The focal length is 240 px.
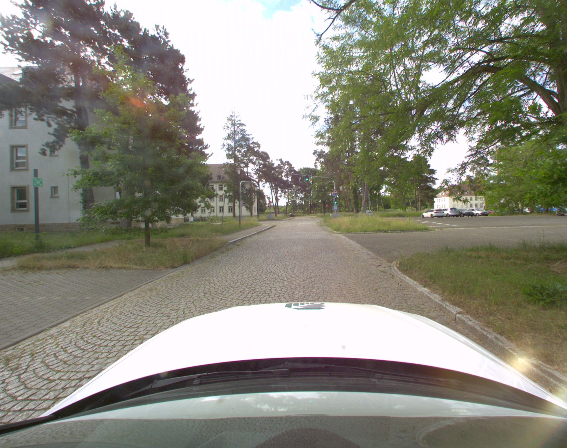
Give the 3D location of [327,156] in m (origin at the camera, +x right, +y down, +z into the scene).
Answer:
(1.55, -2.30, 8.12)

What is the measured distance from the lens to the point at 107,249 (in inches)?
438

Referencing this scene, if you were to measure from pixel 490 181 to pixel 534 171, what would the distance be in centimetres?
4367

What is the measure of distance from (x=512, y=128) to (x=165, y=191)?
33.1 ft

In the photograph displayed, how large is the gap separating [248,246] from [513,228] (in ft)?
57.4

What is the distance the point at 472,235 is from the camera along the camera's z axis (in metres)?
12.1

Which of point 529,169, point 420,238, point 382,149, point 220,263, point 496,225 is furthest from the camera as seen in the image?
point 496,225

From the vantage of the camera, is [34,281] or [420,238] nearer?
[34,281]

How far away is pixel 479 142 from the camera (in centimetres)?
314

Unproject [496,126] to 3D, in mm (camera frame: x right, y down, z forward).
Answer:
(2969, -1331, 3061)

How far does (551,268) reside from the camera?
4570mm

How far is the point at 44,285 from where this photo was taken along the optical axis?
631 cm

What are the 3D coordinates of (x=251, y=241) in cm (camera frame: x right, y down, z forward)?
(-176, 93, 1368)

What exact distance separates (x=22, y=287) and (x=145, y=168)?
5.94 m

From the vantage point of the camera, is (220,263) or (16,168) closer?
(220,263)

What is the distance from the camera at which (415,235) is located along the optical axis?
13.4 metres

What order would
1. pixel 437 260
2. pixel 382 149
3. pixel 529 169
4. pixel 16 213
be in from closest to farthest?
pixel 529 169
pixel 437 260
pixel 382 149
pixel 16 213

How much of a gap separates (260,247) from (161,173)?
5.59 m

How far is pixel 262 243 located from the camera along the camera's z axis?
12.6m

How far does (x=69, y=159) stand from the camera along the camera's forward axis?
21.5 m

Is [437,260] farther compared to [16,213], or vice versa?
[16,213]

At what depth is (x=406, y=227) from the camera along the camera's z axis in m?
16.5

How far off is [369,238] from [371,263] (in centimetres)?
621
